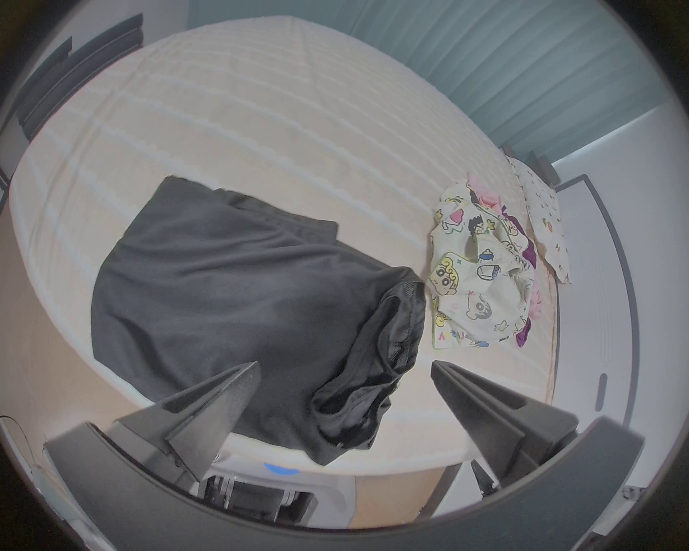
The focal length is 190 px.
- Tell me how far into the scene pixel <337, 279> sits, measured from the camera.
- about 7.0 inches
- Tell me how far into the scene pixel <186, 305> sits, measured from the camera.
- about 4.8 inches
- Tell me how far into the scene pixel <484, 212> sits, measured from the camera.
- about 11.1 inches
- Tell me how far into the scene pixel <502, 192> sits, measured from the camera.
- about 20.3 inches
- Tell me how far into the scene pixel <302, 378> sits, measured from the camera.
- about 5.8 inches
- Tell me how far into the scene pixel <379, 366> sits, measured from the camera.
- about 7.1 inches
